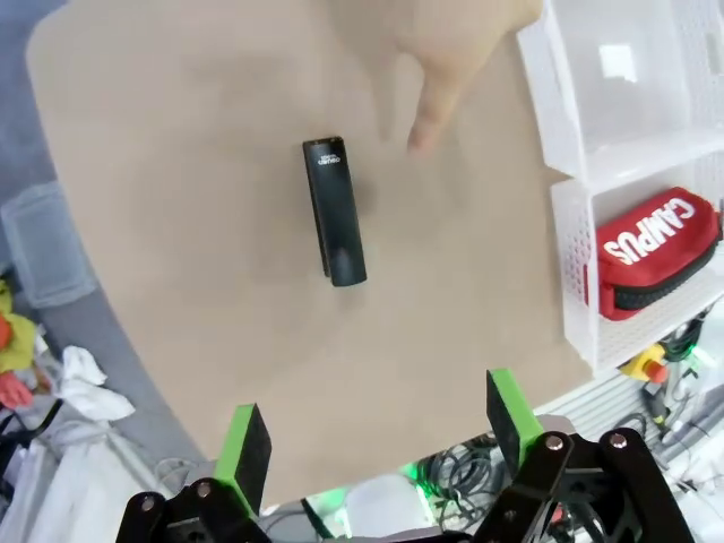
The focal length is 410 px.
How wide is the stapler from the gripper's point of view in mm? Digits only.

31

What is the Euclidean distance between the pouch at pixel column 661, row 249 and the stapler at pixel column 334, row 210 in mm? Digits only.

352

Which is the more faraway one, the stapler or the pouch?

pouch

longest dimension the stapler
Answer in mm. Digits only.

113

